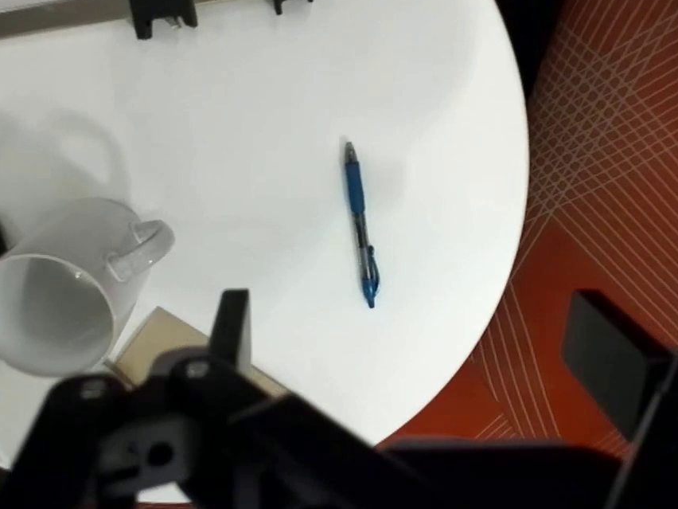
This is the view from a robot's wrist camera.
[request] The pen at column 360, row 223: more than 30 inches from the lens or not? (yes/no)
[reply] no
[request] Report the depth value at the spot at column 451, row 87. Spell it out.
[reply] seventeen inches
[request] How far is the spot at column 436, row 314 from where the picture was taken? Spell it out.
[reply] twenty inches
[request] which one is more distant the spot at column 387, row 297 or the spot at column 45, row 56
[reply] the spot at column 387, row 297
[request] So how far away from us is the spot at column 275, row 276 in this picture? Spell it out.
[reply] nineteen inches
